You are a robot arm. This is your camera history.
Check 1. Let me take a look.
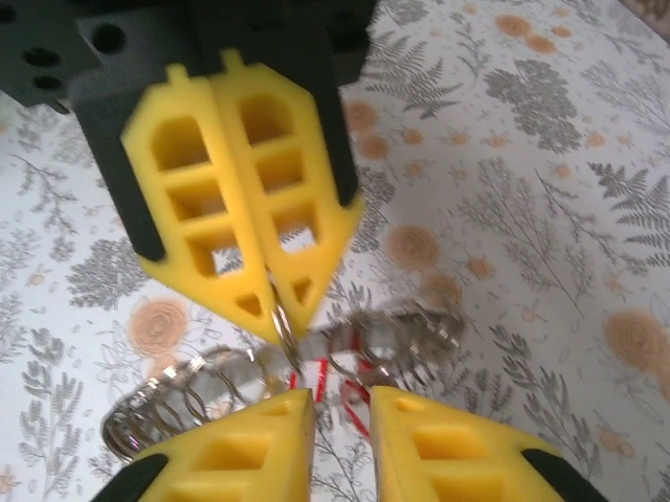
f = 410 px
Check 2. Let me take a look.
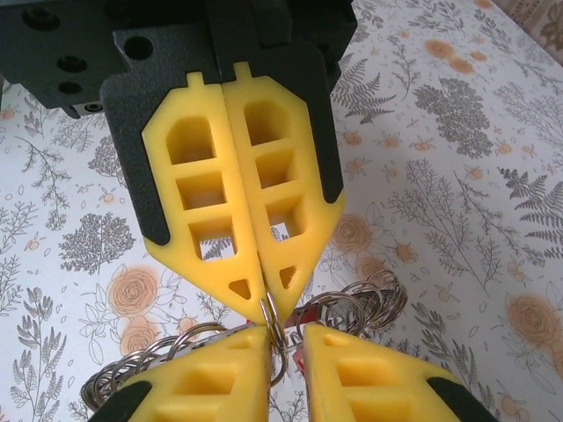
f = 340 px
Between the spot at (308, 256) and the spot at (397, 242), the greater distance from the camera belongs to the spot at (397, 242).
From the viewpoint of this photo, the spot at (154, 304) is 27.8 cm away.
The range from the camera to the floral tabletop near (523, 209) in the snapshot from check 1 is 34.2 cm.
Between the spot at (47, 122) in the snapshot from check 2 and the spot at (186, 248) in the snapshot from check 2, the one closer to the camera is the spot at (186, 248) in the snapshot from check 2.
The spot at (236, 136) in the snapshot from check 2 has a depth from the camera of 8.3 cm.
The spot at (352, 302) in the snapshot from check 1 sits 29.7 cm from the camera.
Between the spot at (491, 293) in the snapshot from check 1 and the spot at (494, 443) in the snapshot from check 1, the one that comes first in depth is the spot at (494, 443) in the snapshot from check 1.
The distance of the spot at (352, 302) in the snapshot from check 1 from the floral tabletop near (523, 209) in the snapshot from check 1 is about 16.9 cm.
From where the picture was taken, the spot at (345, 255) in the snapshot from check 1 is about 31.4 cm away.
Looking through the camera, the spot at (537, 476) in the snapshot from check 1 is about 5.6 cm away.
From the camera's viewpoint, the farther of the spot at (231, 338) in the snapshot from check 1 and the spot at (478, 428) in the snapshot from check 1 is the spot at (231, 338) in the snapshot from check 1.
